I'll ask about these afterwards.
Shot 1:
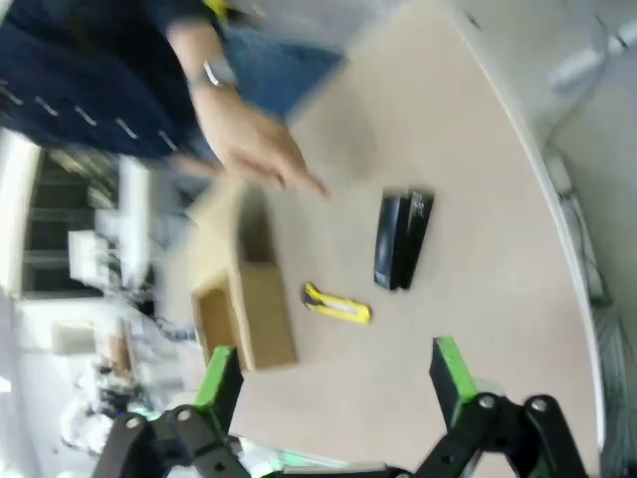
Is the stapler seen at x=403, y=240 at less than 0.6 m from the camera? yes
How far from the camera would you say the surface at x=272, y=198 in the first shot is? 0.650 m
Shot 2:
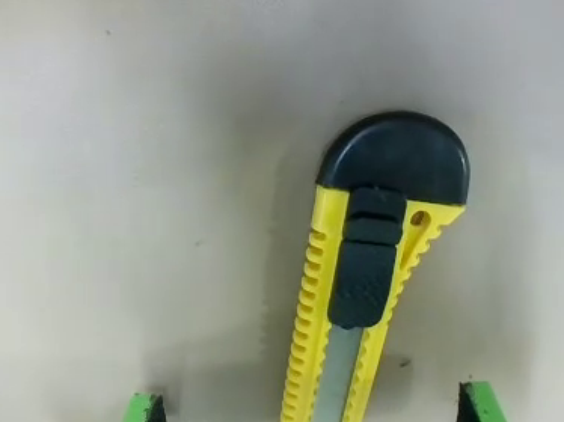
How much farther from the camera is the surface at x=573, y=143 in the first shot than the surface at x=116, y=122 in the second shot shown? 0.773 m
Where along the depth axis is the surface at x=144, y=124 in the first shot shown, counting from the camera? 0.651 m
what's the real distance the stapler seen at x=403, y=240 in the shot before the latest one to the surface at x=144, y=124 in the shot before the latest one 0.578 m
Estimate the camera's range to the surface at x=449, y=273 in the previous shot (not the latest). 0.369 m
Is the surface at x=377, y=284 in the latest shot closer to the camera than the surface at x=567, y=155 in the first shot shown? yes
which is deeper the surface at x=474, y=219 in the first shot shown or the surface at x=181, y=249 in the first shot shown the surface at x=181, y=249 in the first shot shown
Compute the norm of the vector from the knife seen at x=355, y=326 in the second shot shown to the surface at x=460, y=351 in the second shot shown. 0.043 m
